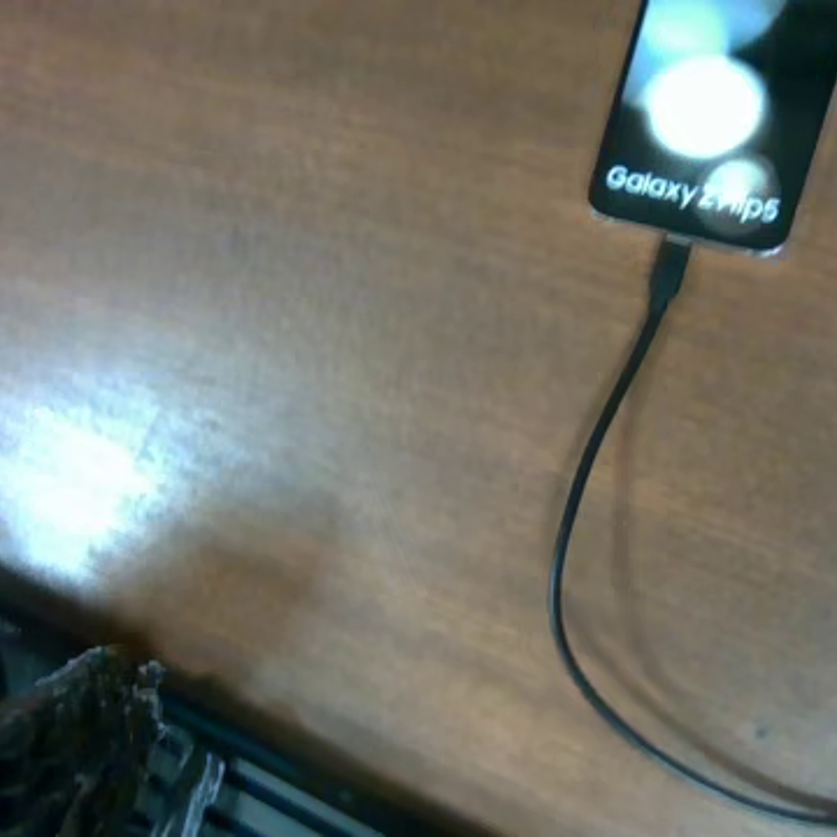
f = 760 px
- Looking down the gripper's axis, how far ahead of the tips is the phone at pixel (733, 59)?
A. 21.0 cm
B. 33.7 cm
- A
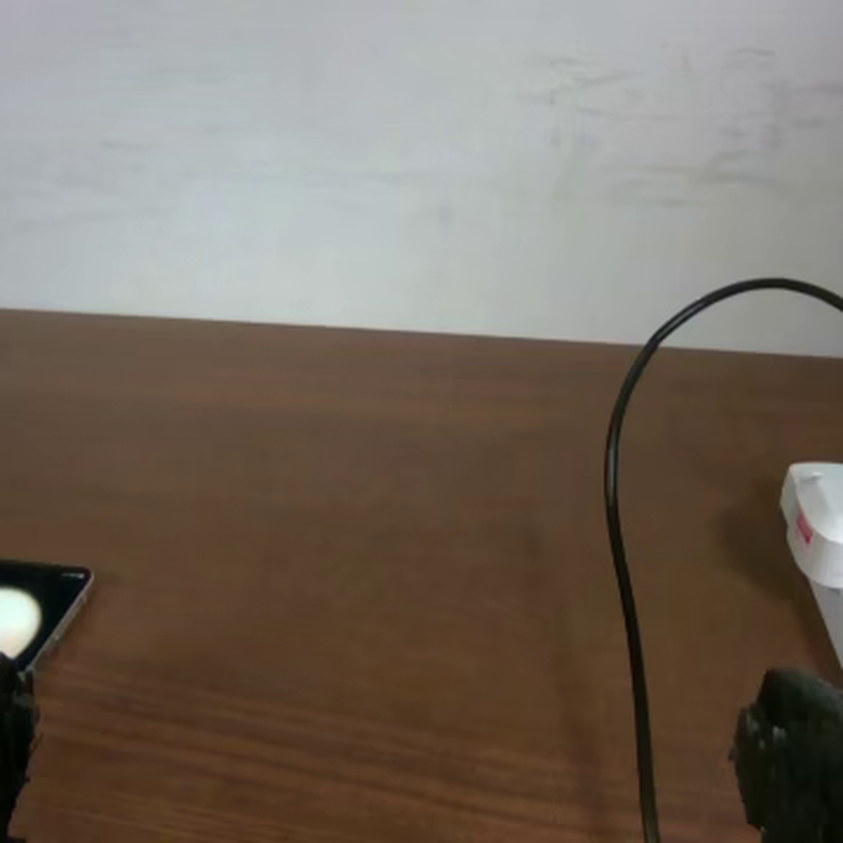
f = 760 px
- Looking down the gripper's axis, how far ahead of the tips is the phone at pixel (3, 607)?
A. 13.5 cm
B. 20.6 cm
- B
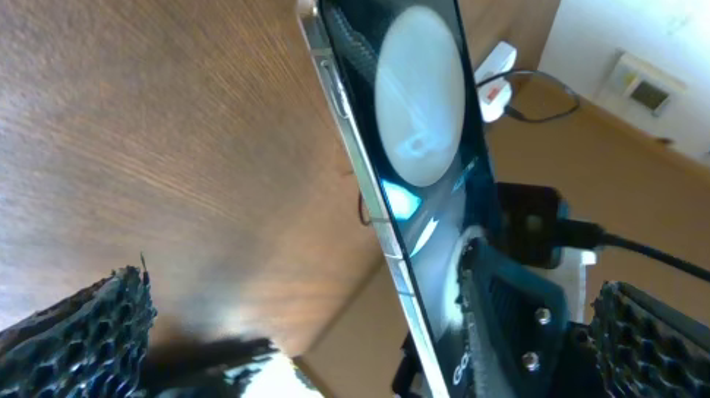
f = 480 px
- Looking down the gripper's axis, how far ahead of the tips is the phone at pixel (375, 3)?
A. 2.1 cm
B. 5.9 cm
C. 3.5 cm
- B
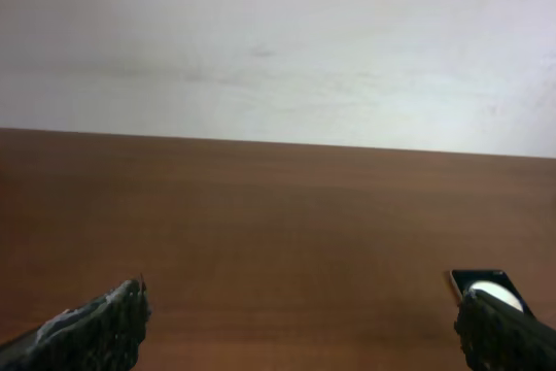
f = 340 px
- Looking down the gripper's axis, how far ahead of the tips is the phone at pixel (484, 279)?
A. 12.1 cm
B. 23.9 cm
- B
